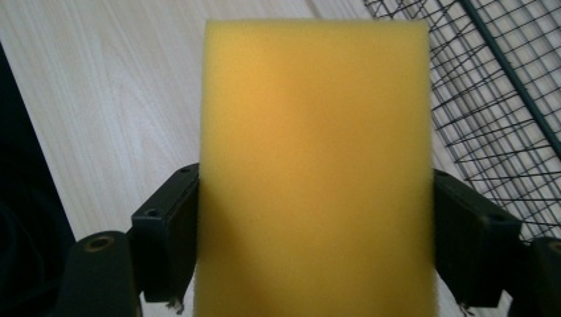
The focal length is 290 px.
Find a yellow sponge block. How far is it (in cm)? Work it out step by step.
Position in the image: (318, 173)
Edges: (200, 167), (430, 167)
Size in pixels = 430 - 200 = 230 px
True size ≈ 6.4 cm
Distance from the camera = focal length · true size / size in pixels = 290 · 6.4 / 230 = 8.1 cm
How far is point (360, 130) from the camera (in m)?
0.079
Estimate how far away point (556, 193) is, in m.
0.193
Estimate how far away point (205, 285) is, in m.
0.078
